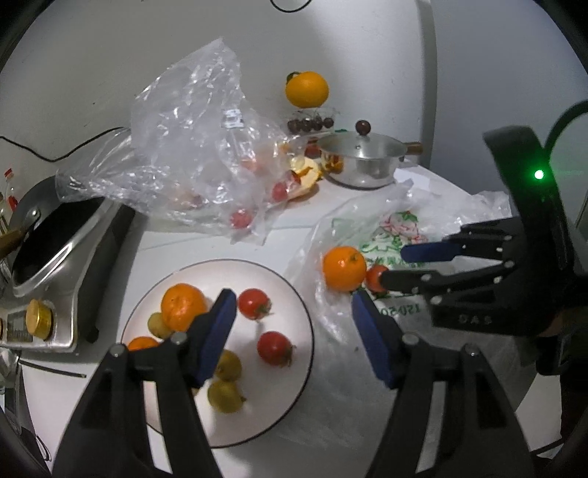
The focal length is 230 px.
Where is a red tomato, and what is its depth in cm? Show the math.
Pixel: (374, 278)
Edge pixels: (374, 293), (377, 264)
Span in the image = √((377 − 374)² + (293 − 264)²) = 29 px
Real span ≈ 2.7 cm
Depth = focal length × real span / span in the image = 230 × 2.7 / 29 = 21.4 cm
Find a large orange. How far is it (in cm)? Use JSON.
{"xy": [307, 89], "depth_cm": 40.1}
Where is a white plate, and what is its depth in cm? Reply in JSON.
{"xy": [290, 382], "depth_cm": 13.2}
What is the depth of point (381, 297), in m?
0.20
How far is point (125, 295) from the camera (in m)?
0.23
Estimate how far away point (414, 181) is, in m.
0.26
